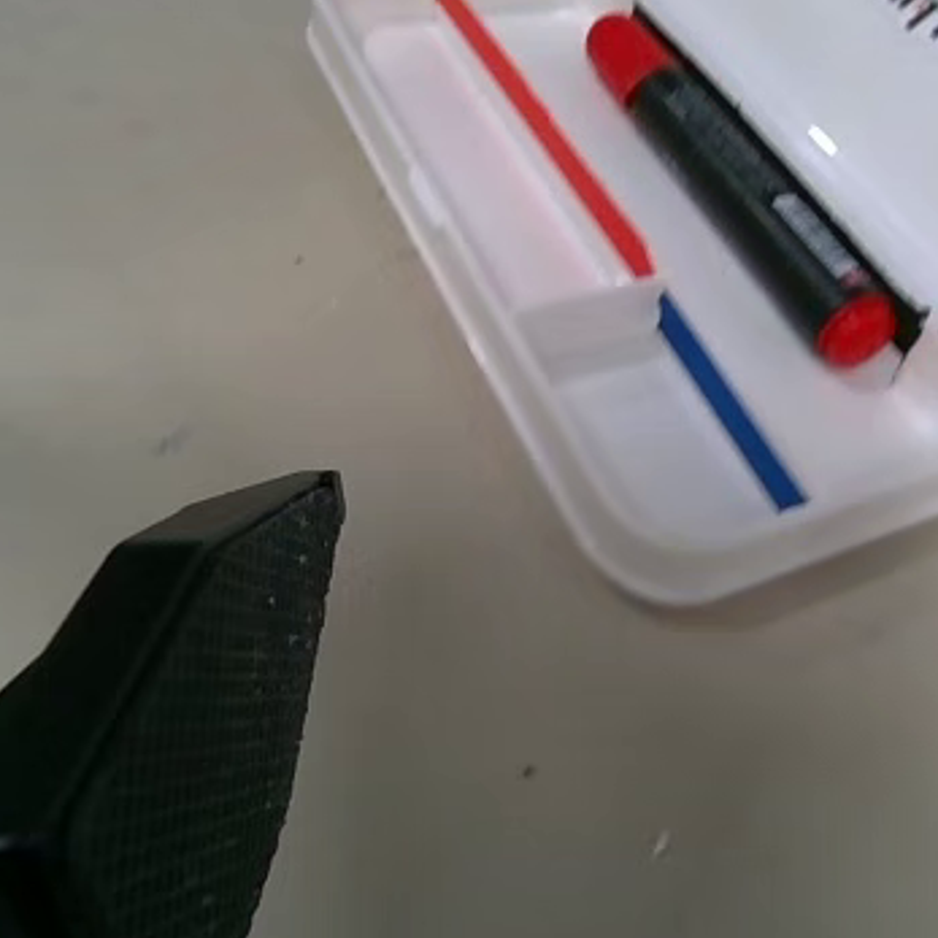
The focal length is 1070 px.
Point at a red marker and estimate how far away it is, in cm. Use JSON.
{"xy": [831, 295], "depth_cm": 22.2}
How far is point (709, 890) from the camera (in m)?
0.161
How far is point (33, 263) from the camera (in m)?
0.220
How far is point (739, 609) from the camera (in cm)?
19.3
